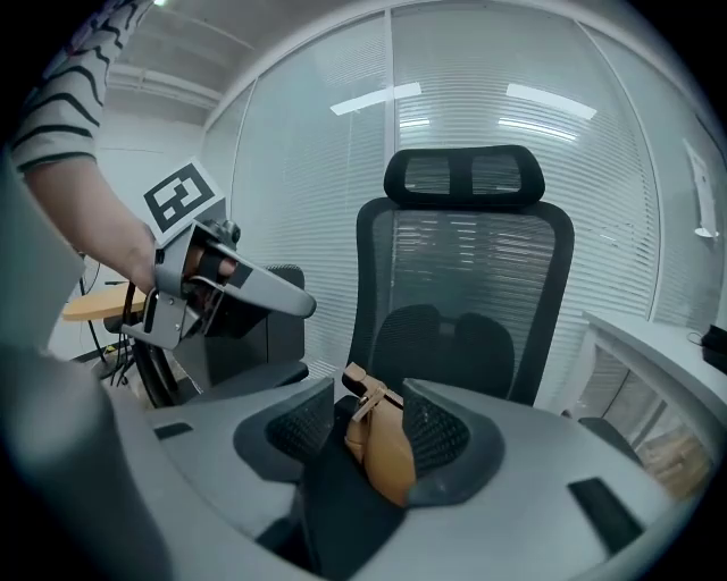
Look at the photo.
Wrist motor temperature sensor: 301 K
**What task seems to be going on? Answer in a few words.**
Handling a tan item with grippers

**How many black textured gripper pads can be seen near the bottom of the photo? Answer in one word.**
Two

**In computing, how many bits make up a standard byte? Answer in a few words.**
Eight bits

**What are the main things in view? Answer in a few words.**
Office chair, tan bag-like item, white desk, glass walls

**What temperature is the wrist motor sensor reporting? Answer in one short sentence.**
The wrist motor sensor reports 301 K.

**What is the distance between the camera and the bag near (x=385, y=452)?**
189 mm

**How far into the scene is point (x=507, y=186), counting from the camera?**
273 mm

